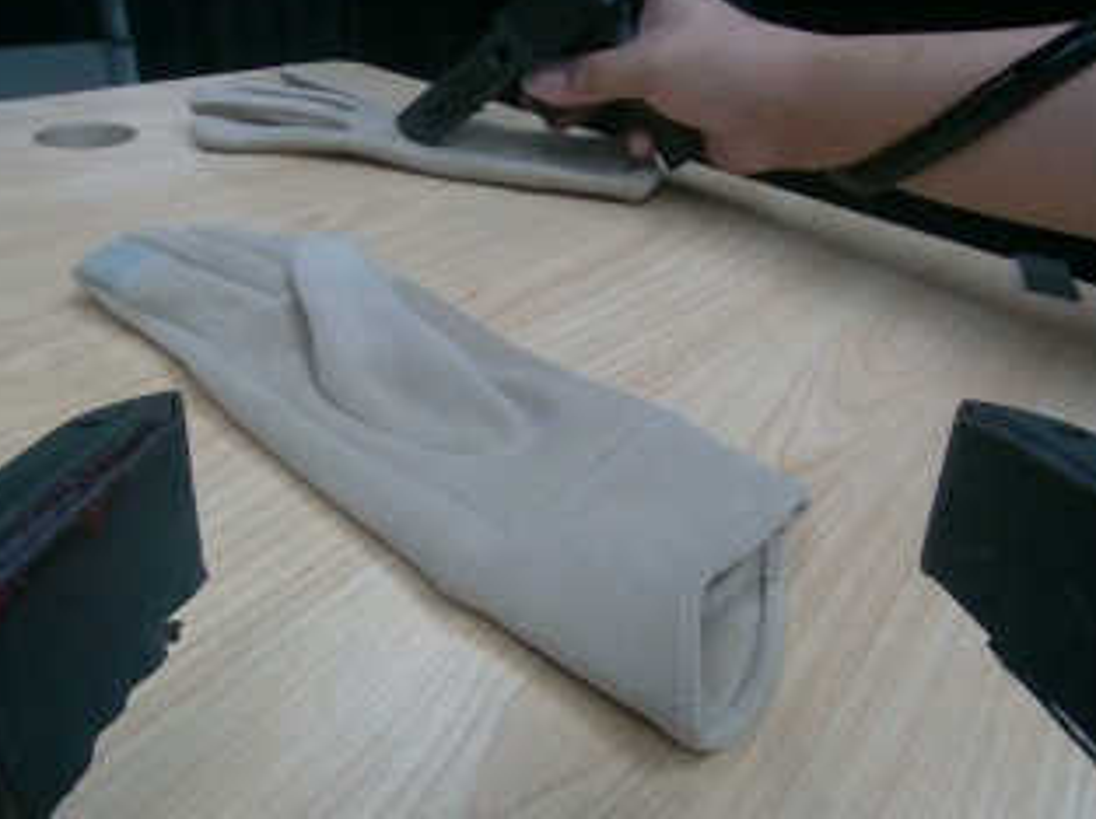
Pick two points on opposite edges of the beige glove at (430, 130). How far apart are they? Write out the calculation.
Actual span ≈ 24.2 cm
Edges: (190, 101), (628, 154)
Span in the image = √((628 - 190)² + (154 - 101)²) = 441 px
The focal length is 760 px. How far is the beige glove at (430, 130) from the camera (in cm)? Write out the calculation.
Depth = focal length × actual span / span in the image = 760 × 24.2 / 441 = 41.7 cm
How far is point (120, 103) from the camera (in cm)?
46.0
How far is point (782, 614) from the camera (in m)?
0.17
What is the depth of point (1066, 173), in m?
0.27
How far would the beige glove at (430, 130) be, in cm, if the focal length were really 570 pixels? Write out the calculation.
Depth = focal length × actual span / span in the image = 570 × 24.2 / 441 = 31.3 cm
